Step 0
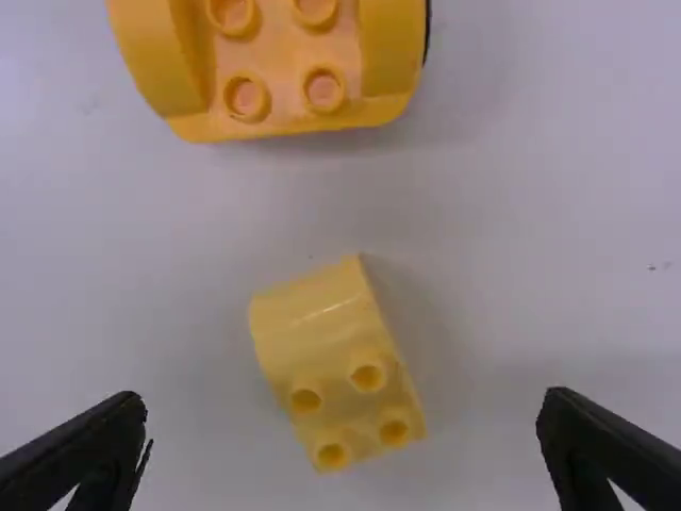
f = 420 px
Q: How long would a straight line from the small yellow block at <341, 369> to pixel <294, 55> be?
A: 2.7 inches.
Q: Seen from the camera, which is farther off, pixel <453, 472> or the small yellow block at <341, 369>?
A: Pixel <453, 472>.
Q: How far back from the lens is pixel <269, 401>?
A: 4.9 inches.
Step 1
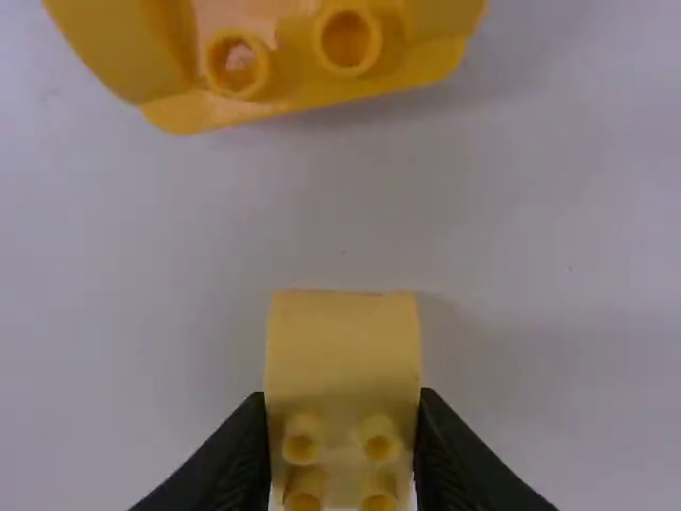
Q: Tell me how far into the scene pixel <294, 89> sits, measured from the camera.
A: 2.5 inches.
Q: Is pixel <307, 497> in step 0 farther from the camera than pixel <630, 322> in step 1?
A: Yep.
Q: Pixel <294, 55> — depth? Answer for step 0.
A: 3.2 inches.
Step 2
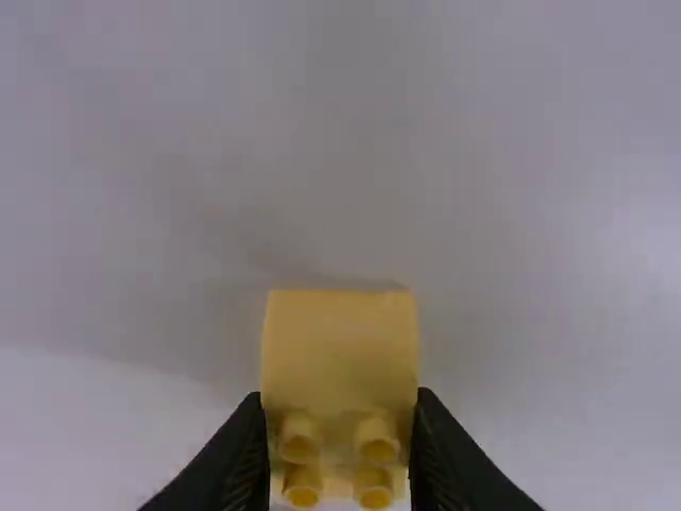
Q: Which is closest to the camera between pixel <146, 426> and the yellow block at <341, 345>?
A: The yellow block at <341, 345>.
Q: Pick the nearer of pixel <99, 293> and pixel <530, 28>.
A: Pixel <530, 28>.
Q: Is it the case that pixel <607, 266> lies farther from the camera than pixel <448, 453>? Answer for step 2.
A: Yep.
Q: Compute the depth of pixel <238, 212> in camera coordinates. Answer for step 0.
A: 4.4 inches.
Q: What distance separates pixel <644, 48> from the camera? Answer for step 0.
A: 3.9 inches.
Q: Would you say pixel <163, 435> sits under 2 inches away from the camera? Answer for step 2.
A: Nope.
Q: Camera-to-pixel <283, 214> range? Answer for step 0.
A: 4.4 inches.
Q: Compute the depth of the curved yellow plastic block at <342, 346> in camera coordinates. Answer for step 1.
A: 3.3 inches.
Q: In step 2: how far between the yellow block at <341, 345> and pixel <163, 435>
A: 2.8 inches.
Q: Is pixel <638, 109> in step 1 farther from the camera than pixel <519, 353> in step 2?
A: Nope.
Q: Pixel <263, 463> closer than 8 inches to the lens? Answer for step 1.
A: Yep.
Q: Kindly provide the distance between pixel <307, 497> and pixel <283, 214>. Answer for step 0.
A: 3.6 inches.
